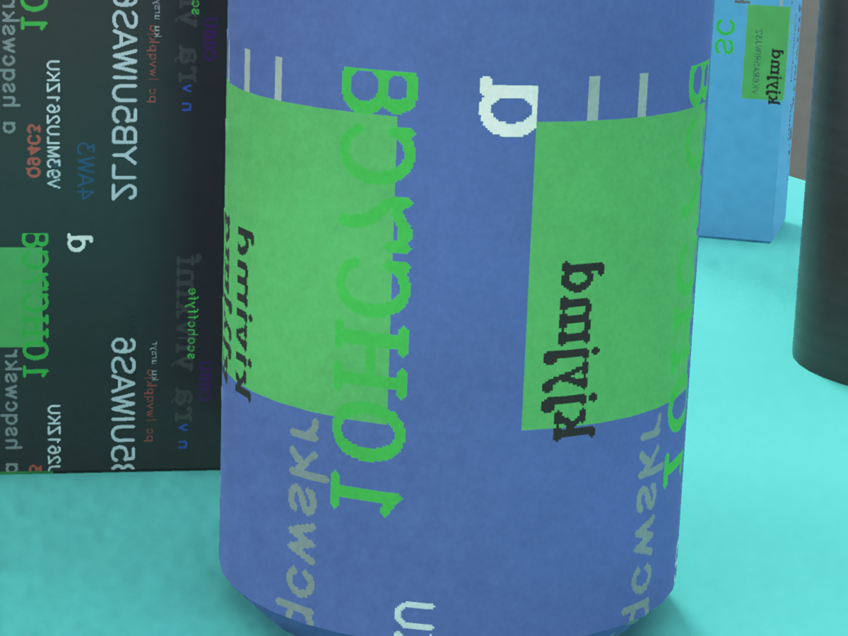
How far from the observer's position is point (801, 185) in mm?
745

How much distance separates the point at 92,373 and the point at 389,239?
0.382ft

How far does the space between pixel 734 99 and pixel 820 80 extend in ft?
0.454

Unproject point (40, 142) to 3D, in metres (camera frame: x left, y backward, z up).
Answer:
(0.069, -0.408, 0.031)

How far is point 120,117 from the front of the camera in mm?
409

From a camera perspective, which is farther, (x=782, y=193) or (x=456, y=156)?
(x=782, y=193)

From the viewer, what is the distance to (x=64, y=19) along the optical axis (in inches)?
15.87

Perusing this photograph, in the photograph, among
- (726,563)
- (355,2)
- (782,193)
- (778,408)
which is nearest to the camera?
(355,2)

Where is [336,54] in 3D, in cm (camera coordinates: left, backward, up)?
(1.2, -31.8, 3.7)

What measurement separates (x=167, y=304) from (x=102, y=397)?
2.1cm

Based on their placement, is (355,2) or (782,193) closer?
(355,2)

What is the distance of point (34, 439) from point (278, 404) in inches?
3.91

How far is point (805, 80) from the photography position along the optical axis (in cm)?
204.7

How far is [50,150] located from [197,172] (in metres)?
0.027

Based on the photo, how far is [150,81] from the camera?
40.9cm

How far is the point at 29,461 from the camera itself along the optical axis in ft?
1.383

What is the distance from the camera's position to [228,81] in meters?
0.343

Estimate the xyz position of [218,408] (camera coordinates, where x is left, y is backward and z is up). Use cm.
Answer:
(3.8, -42.6, -1.7)

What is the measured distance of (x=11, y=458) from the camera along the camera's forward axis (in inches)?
16.57

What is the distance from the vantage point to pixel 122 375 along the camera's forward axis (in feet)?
1.381

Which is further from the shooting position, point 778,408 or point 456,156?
point 778,408

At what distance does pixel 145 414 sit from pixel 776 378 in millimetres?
156

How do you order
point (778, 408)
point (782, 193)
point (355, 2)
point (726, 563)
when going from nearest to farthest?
point (355, 2), point (726, 563), point (778, 408), point (782, 193)
